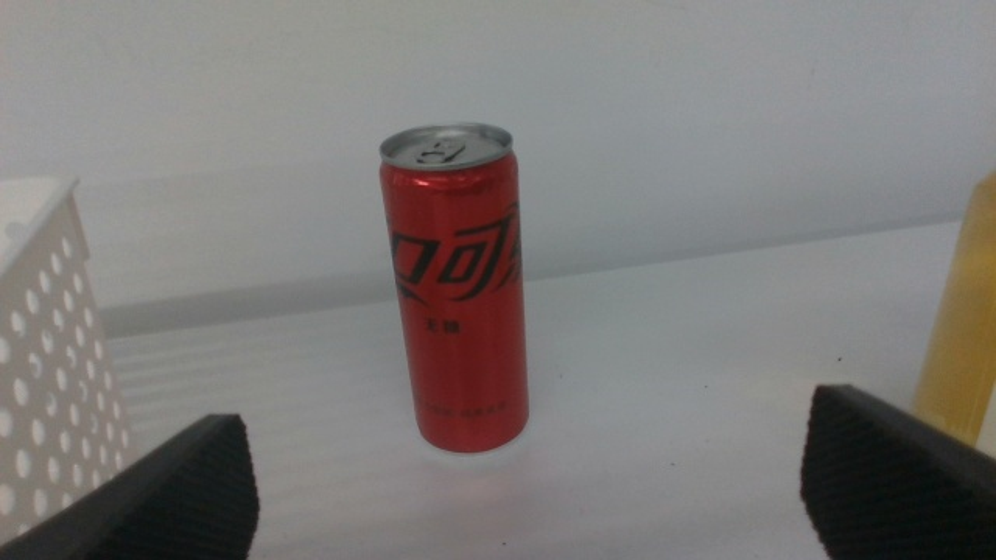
Input: If I want the jaws centered on the red cola can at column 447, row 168 vertically in the wrist view, how far up or down do I go (m)?
Output: up by 0.011
Input: What is the forward (approach-axis) distance from the jaw tips to the red cola can (m)? Leave out the unit.
Output: 0.167
Input: How far forward along the gripper's axis does the bottle sit relative to the gripper's fingertips (m)? Leave out the unit.
Output: 0.145
Input: depth from camera for the white perforated dustbin
(in m) Leave out the unit.
Output: 0.248
Input: Quick one: lateral offset from the jaws to the bottle (m)?
Output: right by 0.181
